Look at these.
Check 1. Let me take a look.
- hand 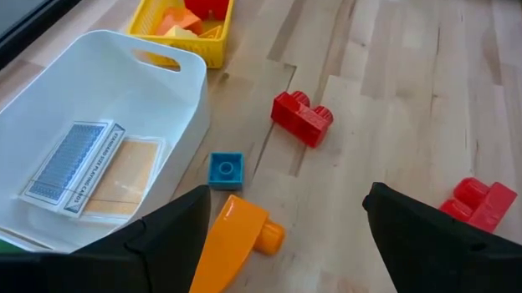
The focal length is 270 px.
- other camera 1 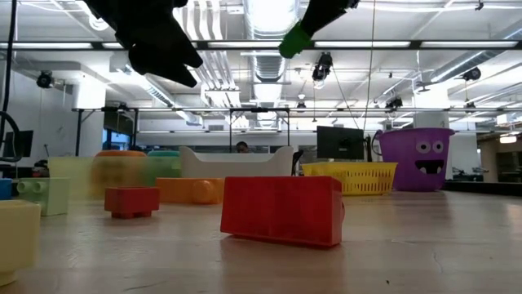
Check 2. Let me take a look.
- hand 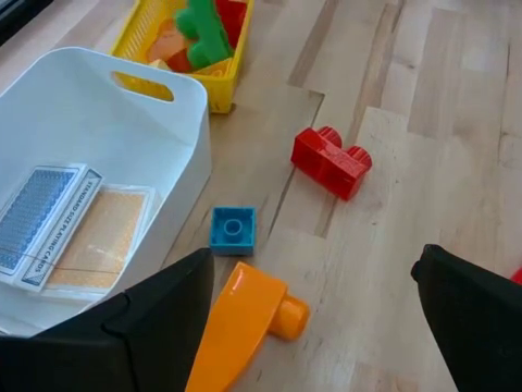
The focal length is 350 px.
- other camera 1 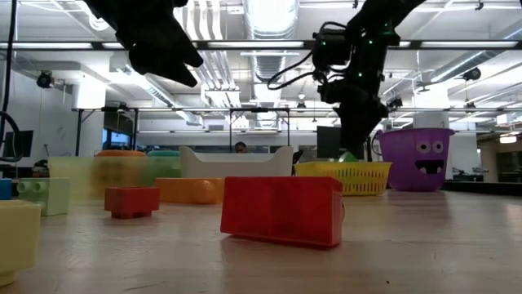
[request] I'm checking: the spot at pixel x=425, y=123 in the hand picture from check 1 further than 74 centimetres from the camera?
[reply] No
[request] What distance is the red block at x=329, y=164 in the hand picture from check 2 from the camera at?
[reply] Approx. 28.2 centimetres
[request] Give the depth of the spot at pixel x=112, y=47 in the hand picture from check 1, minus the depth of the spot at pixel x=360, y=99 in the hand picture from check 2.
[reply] -7.3 centimetres
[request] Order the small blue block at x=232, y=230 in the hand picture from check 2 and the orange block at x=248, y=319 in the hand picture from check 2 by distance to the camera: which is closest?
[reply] The orange block
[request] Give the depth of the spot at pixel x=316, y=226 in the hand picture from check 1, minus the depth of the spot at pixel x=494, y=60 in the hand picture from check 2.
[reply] -12.3 centimetres
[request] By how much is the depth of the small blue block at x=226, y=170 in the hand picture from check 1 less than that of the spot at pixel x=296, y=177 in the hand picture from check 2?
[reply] 4.5 centimetres
